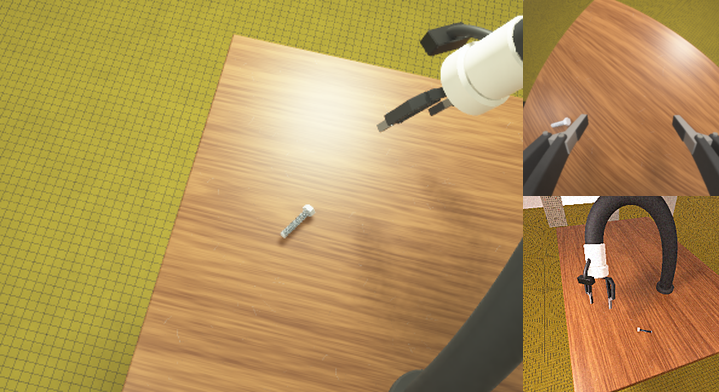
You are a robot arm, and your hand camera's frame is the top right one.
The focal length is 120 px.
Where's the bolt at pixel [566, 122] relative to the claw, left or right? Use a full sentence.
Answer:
The lateral correction needed for the bolt at pixel [566, 122] is to the left.
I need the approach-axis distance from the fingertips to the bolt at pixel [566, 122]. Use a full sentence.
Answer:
Counting only the direction the gripper points, the bolt at pixel [566, 122] is ahead of the jaw tips by 99 mm.
